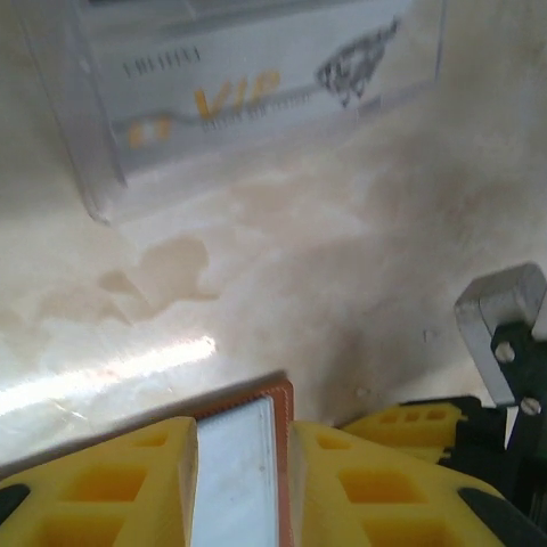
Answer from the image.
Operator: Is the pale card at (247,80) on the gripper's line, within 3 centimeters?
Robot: No.
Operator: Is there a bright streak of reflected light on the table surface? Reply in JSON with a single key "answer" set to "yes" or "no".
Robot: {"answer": "yes"}
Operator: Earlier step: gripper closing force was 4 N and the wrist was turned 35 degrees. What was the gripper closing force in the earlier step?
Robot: 4 N
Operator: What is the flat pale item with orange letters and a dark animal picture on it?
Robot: a VIP card
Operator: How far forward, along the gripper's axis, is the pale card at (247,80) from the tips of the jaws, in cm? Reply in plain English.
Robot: The pale card at (247,80): 5.9 centimeters.
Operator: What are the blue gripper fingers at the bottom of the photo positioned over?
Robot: The gripper fingers are yellow, not blue, and they are over a white item with a brown border.
